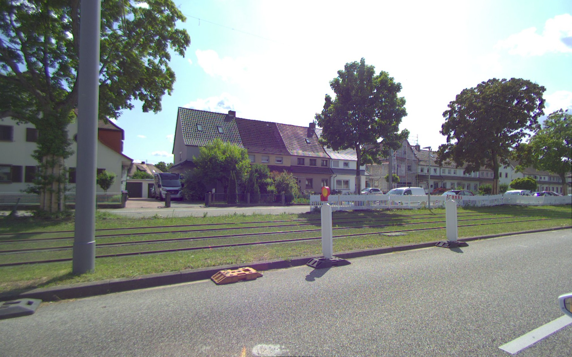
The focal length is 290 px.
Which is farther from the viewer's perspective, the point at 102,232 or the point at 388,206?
the point at 388,206

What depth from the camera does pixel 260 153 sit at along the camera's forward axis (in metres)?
36.0

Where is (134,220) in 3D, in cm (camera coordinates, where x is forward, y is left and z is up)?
(1155, 603, -150)

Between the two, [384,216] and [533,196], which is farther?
[533,196]

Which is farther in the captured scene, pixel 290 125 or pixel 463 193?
pixel 290 125

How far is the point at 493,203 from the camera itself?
84.8 feet

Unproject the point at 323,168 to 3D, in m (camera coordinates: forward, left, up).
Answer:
(39.79, -4.77, 1.55)

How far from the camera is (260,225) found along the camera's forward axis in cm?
1086

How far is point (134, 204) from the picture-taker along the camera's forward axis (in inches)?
802

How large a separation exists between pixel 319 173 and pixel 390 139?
19670 mm

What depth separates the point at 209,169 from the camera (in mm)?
28553

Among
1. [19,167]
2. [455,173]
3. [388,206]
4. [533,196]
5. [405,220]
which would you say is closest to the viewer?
[405,220]

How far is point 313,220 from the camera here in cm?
1242

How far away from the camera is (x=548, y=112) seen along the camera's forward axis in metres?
37.0

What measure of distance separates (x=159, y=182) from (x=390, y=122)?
21.5 m

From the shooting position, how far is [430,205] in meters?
22.0

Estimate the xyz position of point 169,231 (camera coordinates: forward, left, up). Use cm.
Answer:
(924, 372, -155)

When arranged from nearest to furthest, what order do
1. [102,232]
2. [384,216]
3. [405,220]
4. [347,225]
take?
[102,232] < [347,225] < [405,220] < [384,216]

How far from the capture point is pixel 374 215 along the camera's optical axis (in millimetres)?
15116

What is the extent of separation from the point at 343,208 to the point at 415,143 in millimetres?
45327

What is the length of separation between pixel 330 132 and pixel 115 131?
19694 mm

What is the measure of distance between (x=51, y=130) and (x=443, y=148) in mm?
32142

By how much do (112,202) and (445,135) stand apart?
99.7 feet
